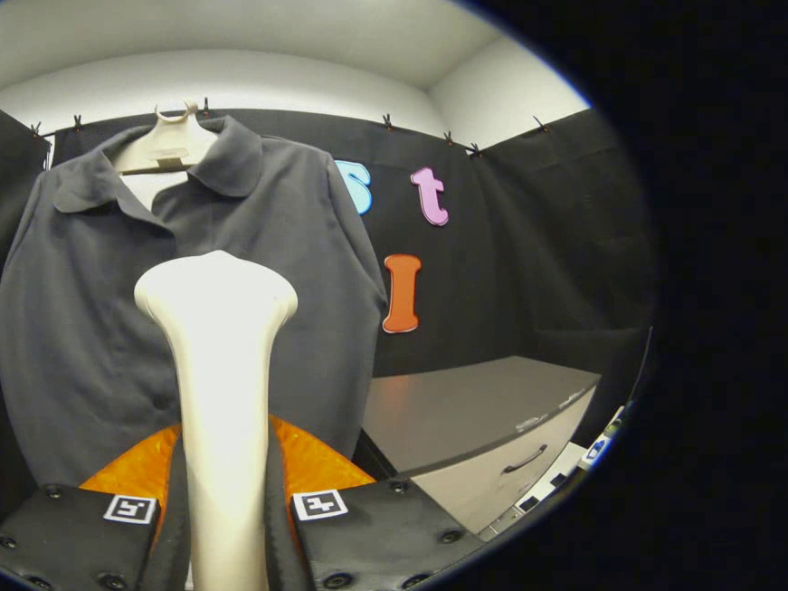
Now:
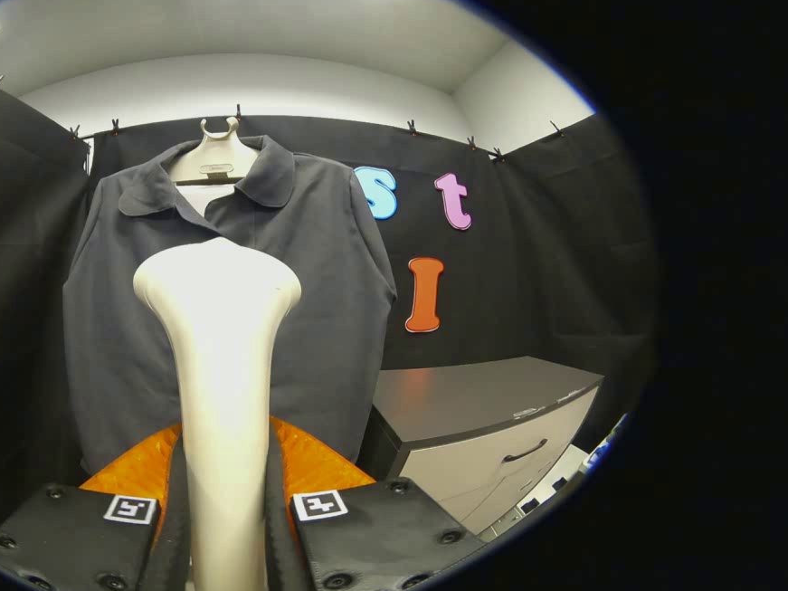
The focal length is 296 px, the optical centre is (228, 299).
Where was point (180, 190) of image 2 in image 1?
[124, 180]
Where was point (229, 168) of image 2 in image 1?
[183, 153]
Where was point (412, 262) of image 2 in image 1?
[388, 260]
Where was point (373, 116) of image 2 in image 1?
[346, 110]
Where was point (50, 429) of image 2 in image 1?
[15, 445]
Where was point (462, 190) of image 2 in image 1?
[439, 185]
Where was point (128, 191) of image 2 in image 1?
[66, 184]
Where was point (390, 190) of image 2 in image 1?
[364, 185]
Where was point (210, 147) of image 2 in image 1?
[163, 131]
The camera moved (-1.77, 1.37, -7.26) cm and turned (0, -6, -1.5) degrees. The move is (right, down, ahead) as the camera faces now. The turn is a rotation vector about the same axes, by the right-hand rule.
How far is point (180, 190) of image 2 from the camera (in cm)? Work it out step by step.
In image 1: (124, 180)
Lens distortion: too large to triangulate
Depth by eye ≈ 40.6 cm
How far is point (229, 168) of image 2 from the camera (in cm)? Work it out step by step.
In image 1: (183, 153)
Lens distortion: too large to triangulate
Depth by eye ≈ 40.2 cm
